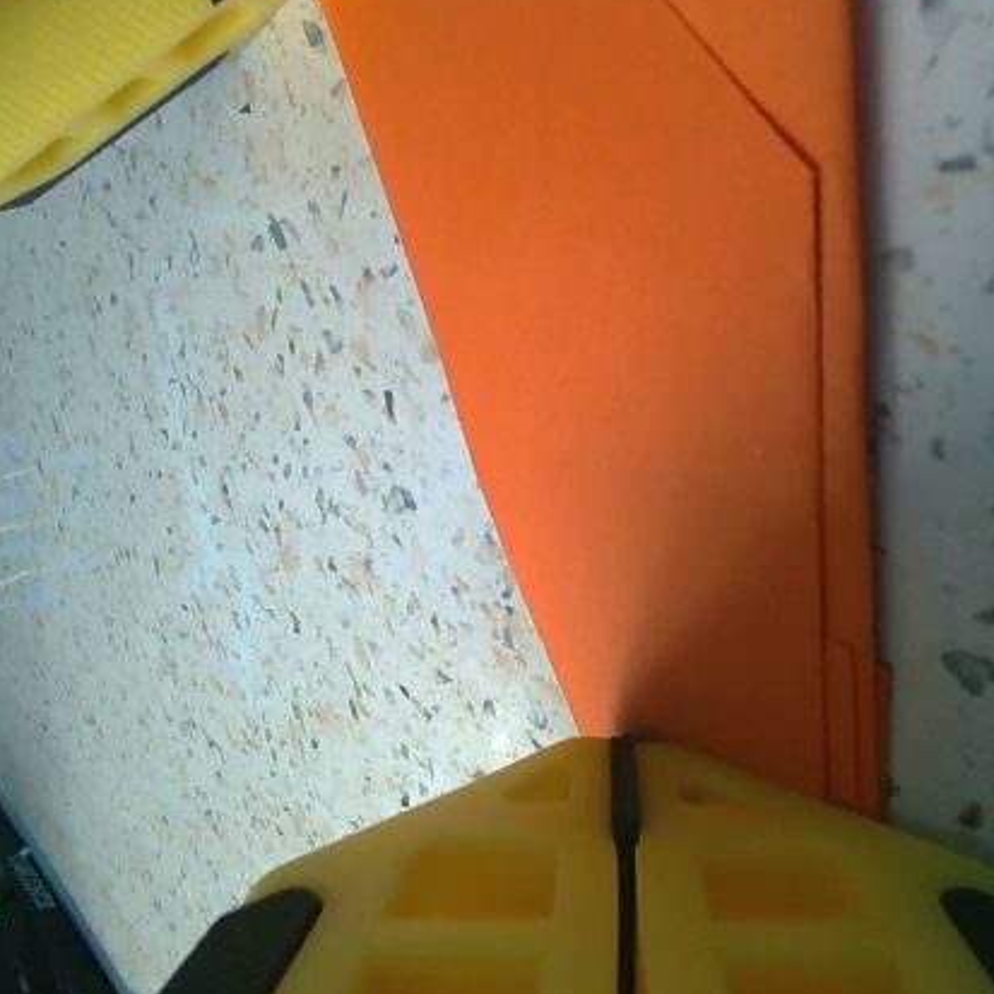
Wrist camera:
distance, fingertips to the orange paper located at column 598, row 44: 3 inches
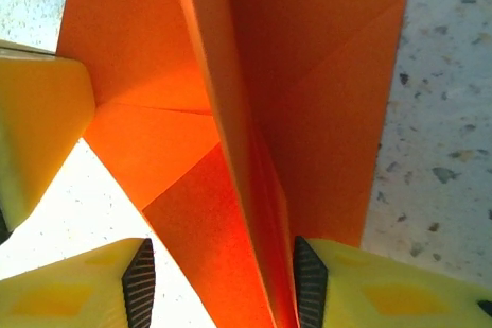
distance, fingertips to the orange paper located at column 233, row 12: 2 inches
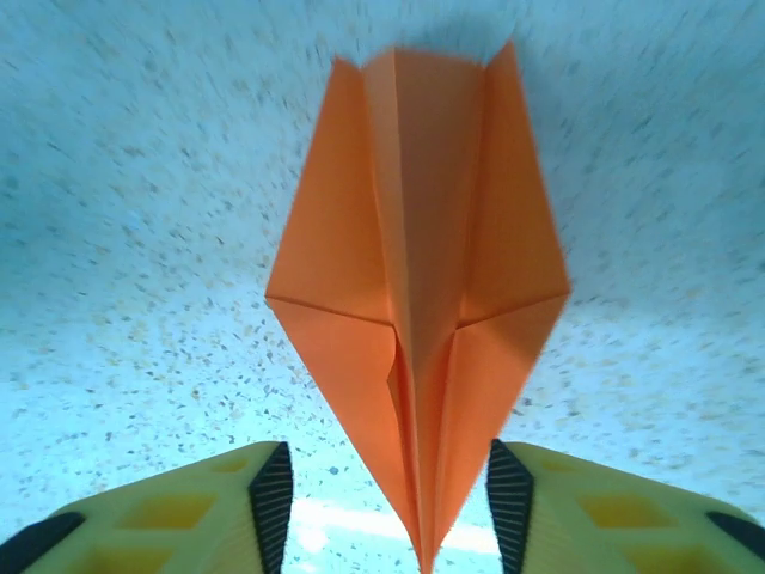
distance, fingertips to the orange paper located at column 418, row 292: 3 inches
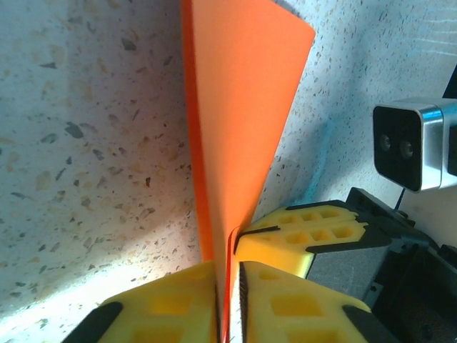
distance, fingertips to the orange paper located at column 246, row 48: 3 inches
